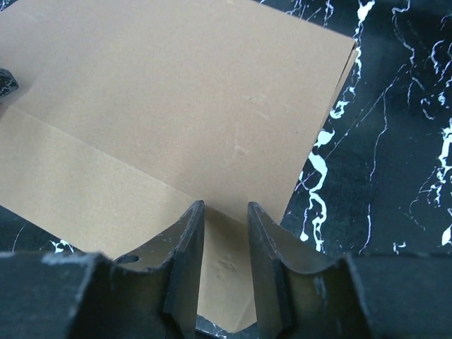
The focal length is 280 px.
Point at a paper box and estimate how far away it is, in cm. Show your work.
Location: (151, 107)
Opposite edges: (17, 81), (293, 186)
Span in pixels = sqrt((293 - 17)^2 + (186 - 81)^2) = 295 px
True span ≈ 19.5 cm
Distance from the camera = focal length * true span / span in pixels = 280 * 19.5 / 295 = 18.5 cm
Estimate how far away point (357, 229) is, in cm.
24.7
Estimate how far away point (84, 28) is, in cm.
20.5
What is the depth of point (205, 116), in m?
0.182
